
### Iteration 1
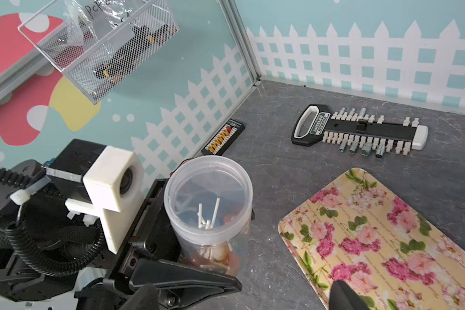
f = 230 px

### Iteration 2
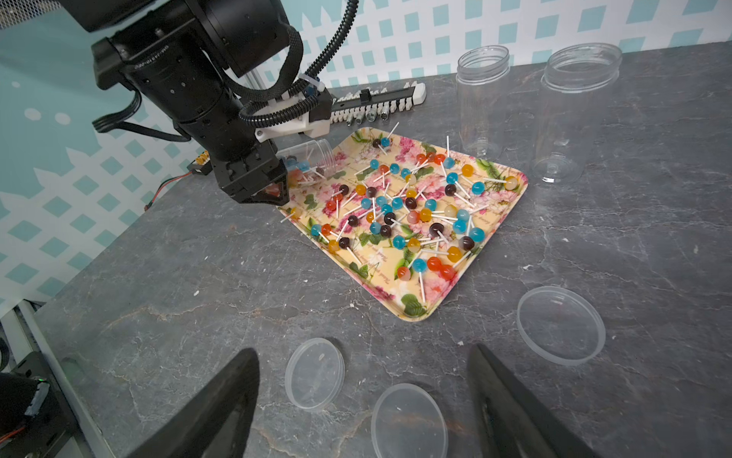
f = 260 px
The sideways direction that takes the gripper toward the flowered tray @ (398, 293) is right.
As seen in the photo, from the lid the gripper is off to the left.
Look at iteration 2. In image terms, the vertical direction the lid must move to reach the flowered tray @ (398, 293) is up.
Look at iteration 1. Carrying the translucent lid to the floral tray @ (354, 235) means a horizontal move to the right in the frame.
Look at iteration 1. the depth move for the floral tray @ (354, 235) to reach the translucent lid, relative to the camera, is closer
